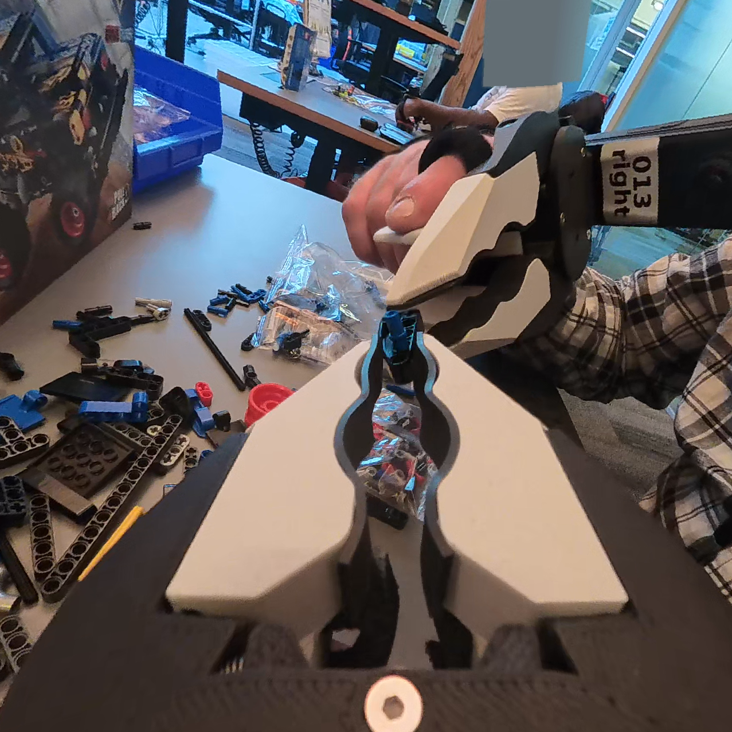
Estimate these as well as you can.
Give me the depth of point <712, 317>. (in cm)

35.5 centimetres.

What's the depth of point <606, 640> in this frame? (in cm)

5.5 centimetres.

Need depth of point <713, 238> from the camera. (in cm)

303.1 centimetres.

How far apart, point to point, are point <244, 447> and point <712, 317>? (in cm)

40.4 centimetres.

